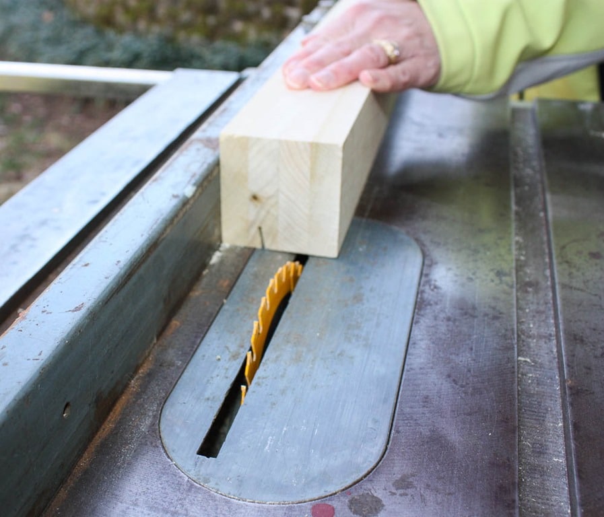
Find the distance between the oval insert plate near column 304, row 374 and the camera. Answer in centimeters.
59.6 cm
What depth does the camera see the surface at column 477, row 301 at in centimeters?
66.1 cm
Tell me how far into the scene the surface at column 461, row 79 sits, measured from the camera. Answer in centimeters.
77.0 cm
